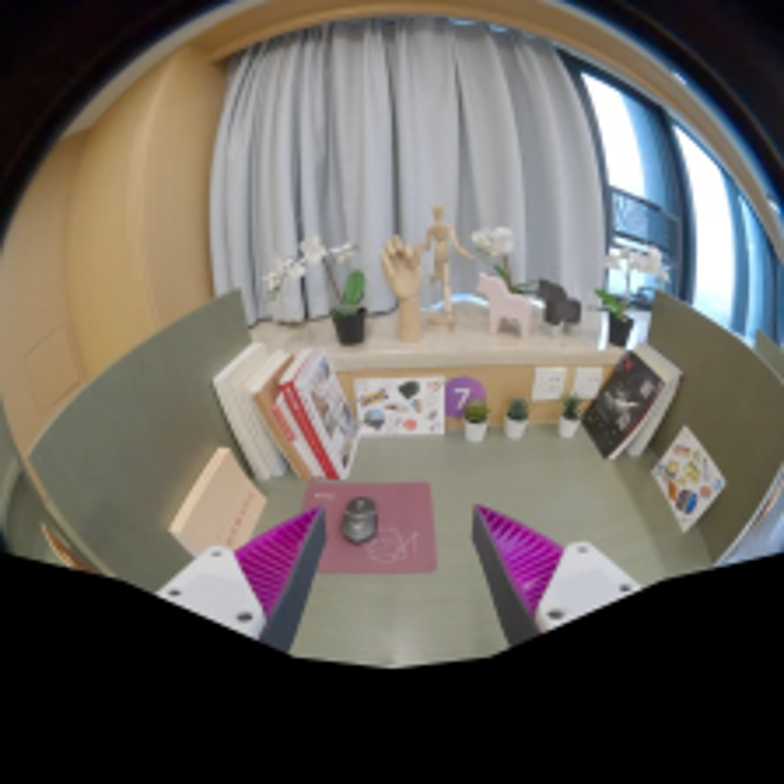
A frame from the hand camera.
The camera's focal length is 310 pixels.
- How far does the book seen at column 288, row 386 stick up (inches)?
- It stands 9.7 inches high.
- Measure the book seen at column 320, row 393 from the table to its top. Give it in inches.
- I'd say 9.4 inches.
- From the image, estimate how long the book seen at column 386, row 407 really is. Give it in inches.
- Roughly 8.1 inches.
